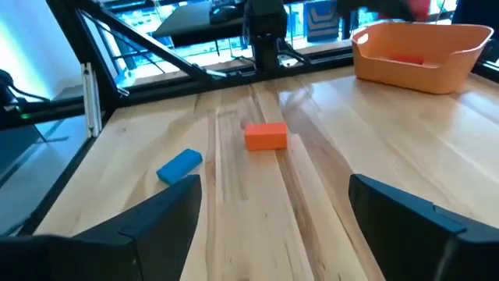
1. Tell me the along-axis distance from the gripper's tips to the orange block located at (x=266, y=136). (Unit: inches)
I'd say 9.7 in.
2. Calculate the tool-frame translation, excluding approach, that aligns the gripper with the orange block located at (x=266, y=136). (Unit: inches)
It's 0.2 in right and 2.5 in down.
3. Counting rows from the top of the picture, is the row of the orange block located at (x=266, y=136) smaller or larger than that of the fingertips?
The row number is smaller for the orange block located at (x=266, y=136).
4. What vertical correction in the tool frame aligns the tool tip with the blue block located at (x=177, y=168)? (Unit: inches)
It's 4.0 in down in the gripper's frame.
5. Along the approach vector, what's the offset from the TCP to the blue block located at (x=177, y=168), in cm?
Looks like 21.9 cm.
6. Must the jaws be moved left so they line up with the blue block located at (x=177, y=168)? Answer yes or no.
Yes.
